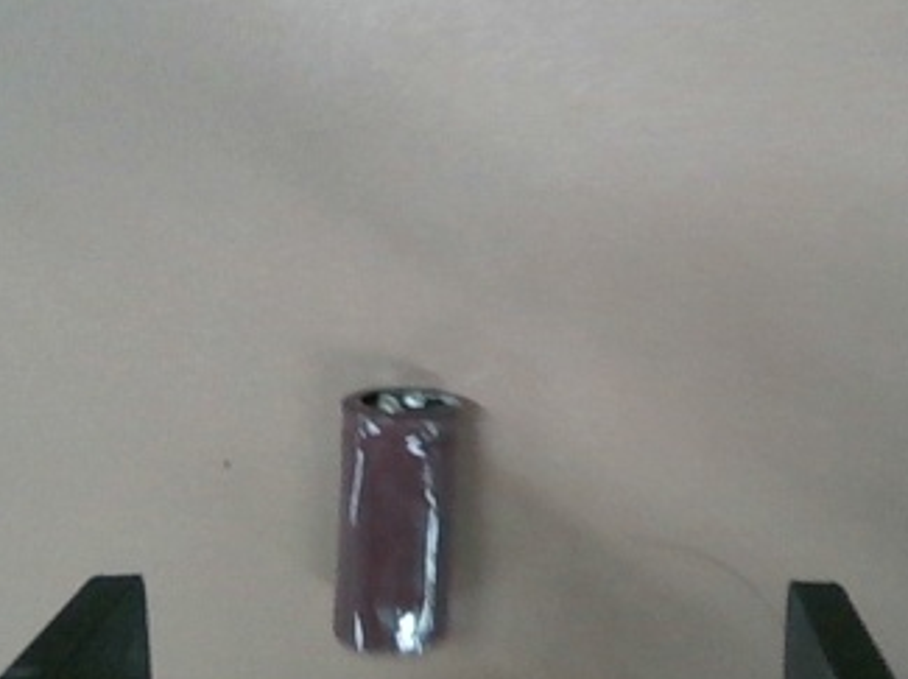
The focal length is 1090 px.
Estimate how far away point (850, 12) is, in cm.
25.9
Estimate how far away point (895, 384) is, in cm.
26.6
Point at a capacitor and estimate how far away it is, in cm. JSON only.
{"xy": [398, 523], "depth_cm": 26.6}
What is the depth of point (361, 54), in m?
0.278
